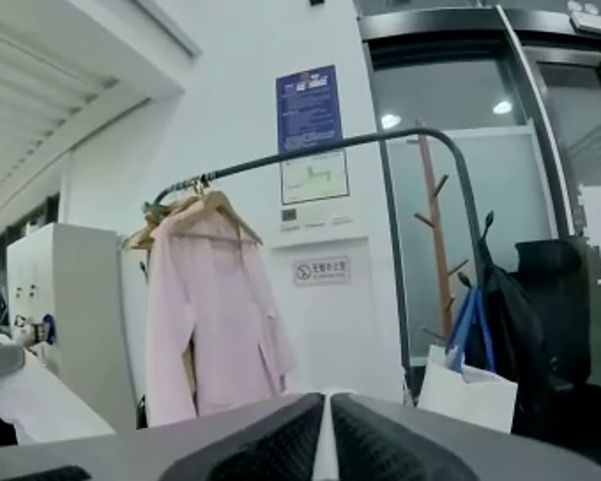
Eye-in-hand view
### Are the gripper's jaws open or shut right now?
The jaws look closed or nearly closed, with only a narrow gap between them.

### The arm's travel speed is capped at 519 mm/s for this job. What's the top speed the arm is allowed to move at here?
The arm's travel speed is capped at 519 mm/s.

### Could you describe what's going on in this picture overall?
An indoor space with white walls shows a dark metal clothes rack holding a pale pink garment on a wooden hanger, with bags toward its right end. Posters and a sign are on the wall behind it, a pale cabinet stands to the left, and glass panels and a dark chair are on the right. Dark gripper parts show along the bottom edge.

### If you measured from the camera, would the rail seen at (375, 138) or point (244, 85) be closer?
the rail seen at (375, 138)

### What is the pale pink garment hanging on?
A wooden hanger on the rack

